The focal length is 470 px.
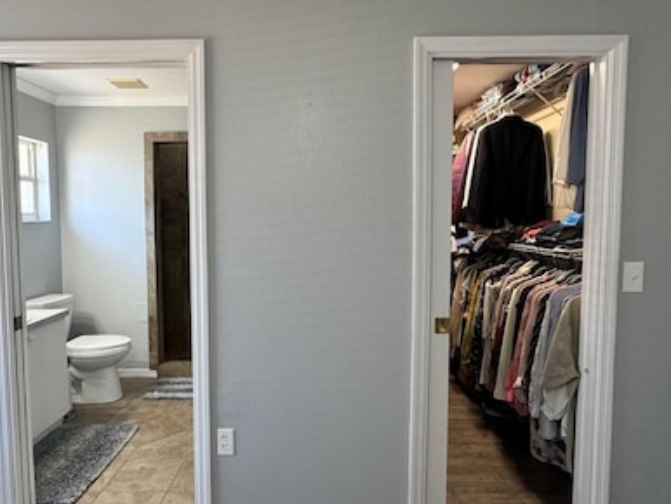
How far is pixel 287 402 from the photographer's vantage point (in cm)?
196

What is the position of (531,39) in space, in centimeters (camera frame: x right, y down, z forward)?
(75, -83, 184)

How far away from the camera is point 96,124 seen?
149 inches

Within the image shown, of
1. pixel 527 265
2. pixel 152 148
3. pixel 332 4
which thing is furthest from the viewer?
pixel 152 148

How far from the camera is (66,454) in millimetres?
2664

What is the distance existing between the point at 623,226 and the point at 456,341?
1.90 meters

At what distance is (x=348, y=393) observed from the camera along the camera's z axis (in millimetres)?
1964

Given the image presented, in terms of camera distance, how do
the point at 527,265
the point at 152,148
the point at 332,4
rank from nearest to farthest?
the point at 332,4 → the point at 527,265 → the point at 152,148

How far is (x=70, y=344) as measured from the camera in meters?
3.30

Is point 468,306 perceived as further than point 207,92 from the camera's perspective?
Yes

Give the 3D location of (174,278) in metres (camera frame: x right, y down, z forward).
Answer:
(-1.44, 0.24, 4.09)

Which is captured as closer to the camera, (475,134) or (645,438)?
(645,438)

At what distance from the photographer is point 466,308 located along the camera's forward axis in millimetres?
3293

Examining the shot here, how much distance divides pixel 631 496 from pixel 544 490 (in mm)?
490

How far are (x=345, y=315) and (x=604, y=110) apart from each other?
130 centimetres

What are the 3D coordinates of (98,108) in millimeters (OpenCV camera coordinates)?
(-1981, -1193, 3780)

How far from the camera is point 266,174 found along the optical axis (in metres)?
1.88

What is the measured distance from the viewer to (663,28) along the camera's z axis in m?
1.86

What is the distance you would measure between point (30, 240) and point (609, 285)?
3.73 m

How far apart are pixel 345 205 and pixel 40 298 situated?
2878 mm

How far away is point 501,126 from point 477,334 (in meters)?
1.34

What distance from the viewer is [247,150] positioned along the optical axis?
1871 mm

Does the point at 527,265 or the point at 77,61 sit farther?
the point at 527,265
